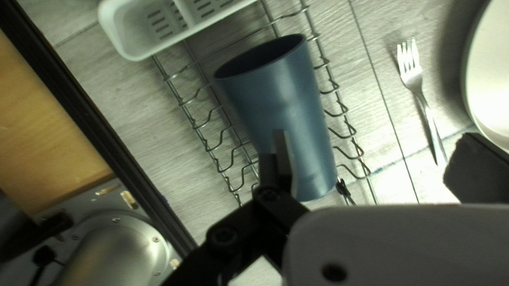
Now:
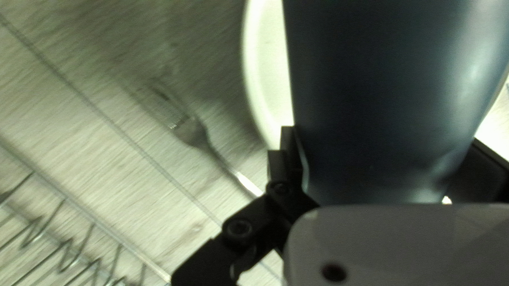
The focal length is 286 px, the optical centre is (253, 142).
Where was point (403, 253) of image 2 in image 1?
on the gripper
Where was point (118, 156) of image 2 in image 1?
[363, 84]
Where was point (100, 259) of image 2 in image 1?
hidden
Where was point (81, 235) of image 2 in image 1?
hidden
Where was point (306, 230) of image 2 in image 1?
on the gripper
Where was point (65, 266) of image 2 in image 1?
hidden
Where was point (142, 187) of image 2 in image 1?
[368, 109]
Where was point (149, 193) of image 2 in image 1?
[369, 114]
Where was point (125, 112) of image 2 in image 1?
[380, 56]
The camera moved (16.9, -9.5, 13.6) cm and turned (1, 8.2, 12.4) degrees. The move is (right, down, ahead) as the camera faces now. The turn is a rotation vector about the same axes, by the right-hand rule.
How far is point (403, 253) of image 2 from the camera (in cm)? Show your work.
In image 1: it moves with the camera, so can't triangulate
Depth ≈ 6.8 cm
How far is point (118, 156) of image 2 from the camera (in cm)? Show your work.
In image 1: (363, 84)
Lens distortion: small
With the camera's turn undone = (363, 84) rotated by (-1, -8.2, -12.4) degrees = (305, 74)
Disparity in x = 305 − 118 = 187 px
Pixels from centre = 305 − 253 = 52 px
Depth = (focal length × move right − pixels from centre × move ahead) / disparity = (286 × 16.9 − 52 × 13.6) / 187 = (4833.4 − 707.2) / 187 = 4126.2 / 187 = 22.1 cm
